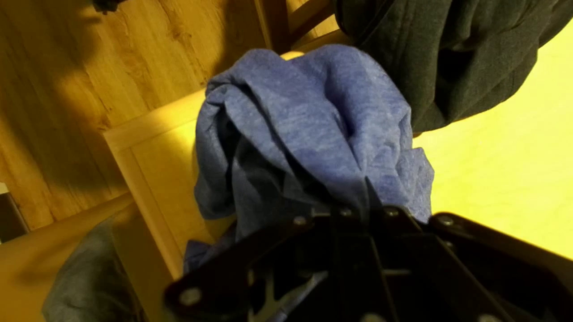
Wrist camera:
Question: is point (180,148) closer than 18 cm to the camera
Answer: no

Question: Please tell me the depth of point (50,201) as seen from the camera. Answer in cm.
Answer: Roughly 110.5 cm.

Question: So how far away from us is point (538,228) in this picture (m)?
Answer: That's 0.339 m.

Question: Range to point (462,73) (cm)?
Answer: Its depth is about 25.8 cm.

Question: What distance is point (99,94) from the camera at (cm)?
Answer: 107.2 cm, roughly.

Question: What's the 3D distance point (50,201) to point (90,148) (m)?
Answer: Roughly 0.227 m.

